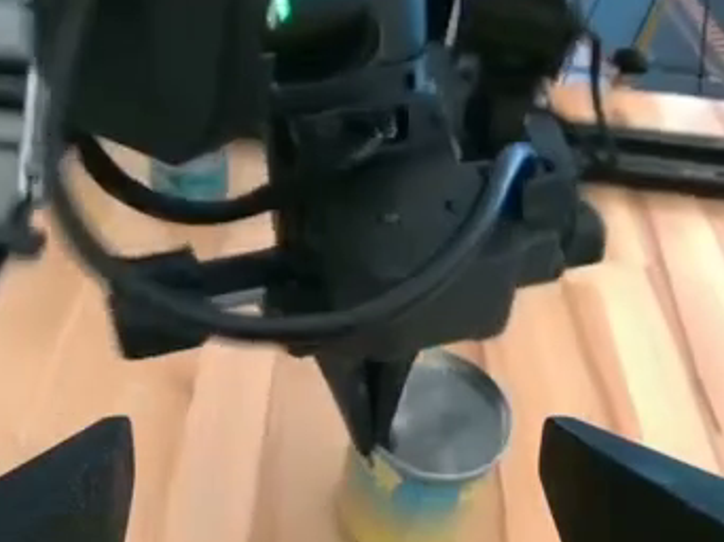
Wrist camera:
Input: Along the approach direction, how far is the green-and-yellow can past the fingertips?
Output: 0.162 metres
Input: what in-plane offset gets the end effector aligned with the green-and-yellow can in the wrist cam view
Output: Right by 0.044 metres, down by 0.118 metres
